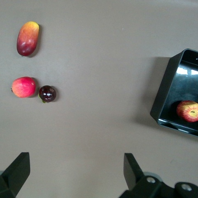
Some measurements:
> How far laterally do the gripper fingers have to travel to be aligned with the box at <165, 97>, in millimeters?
right: 253 mm
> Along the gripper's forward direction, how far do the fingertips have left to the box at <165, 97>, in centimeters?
33.2 cm
